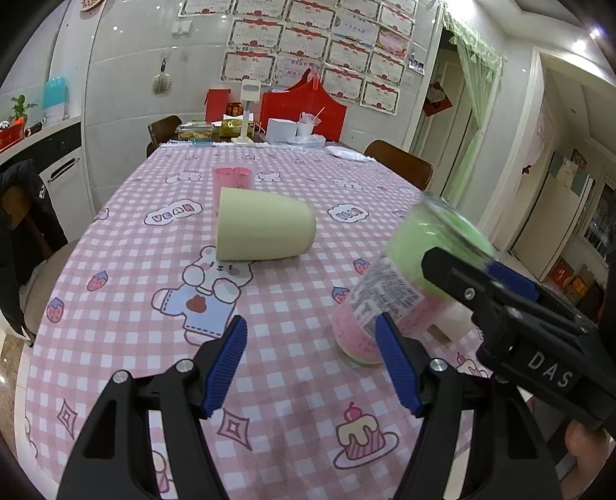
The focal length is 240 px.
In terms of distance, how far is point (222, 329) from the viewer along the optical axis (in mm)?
191

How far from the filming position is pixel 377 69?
1.078 metres

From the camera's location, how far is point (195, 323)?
0.188 m

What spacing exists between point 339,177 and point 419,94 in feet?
4.337

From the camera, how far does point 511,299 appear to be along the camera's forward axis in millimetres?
64

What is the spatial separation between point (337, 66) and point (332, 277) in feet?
4.412

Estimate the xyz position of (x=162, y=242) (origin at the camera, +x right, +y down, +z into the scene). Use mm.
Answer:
(-187, -20, 260)

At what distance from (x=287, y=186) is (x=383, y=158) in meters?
0.751

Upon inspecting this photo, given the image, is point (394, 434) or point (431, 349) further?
point (431, 349)

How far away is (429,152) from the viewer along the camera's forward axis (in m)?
2.058

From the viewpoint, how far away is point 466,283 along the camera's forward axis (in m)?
0.087

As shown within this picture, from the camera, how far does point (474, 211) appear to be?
1.903 m

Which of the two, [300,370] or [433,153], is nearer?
[300,370]

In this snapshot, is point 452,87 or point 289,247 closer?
point 289,247

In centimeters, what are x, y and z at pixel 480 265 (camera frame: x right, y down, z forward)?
(9.2, 0.4, 10.4)

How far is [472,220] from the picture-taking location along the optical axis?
6.374 ft

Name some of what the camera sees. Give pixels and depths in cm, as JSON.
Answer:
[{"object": "tipped pale green cup", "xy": [264, 229], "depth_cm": 23.1}]

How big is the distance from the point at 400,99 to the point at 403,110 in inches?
3.44
